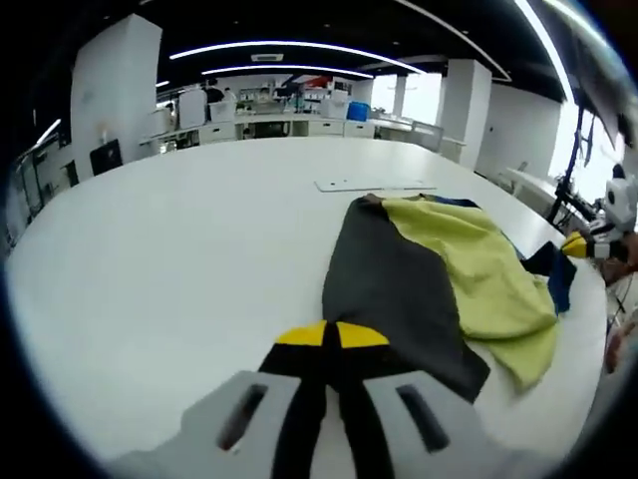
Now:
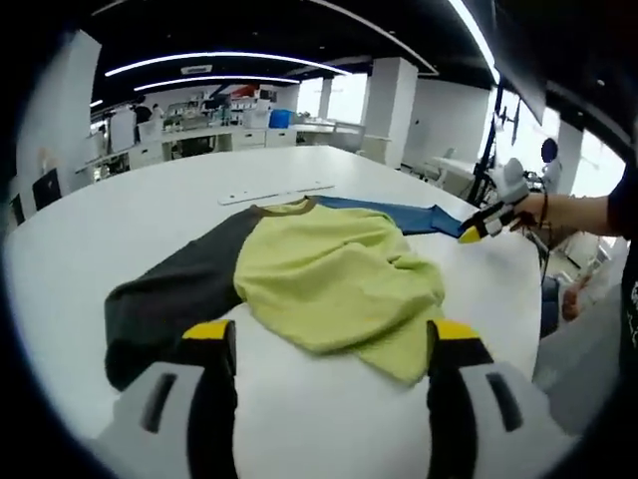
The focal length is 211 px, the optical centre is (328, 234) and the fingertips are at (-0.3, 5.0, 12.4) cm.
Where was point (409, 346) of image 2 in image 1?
[537, 354]
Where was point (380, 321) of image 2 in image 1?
[521, 325]
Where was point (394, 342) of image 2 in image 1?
[524, 347]
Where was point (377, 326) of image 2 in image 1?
[518, 329]
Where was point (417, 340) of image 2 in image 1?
[544, 351]
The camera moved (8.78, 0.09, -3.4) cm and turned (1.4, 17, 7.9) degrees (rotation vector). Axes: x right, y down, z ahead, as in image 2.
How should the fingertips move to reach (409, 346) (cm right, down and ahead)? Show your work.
Same point in image 1: (537, 354)
Lens distortion: too large to triangulate
Estimated depth ~ 17.6 cm
Right of the camera ~ 8.1 cm
Down from the camera ~ 11.2 cm
From the fingertips = (right, down, depth) - fingertips = (8.1, 11.2, 17.6) - (-0.3, 5.0, 12.4) = (8.4, 6.2, 5.2) cm
Would closing now pinch that exact spot? no
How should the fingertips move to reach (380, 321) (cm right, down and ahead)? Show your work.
Same point in image 1: (521, 325)
Lens distortion: too large to triangulate
Estimated depth ~ 17.8 cm
Right of the camera ~ 4.8 cm
Down from the camera ~ 8.1 cm
From the fingertips = (right, down, depth) - fingertips = (4.8, 8.1, 17.8) - (-0.3, 5.0, 12.4) = (5.1, 3.1, 5.4) cm
Would closing now pinch that exact spot? no
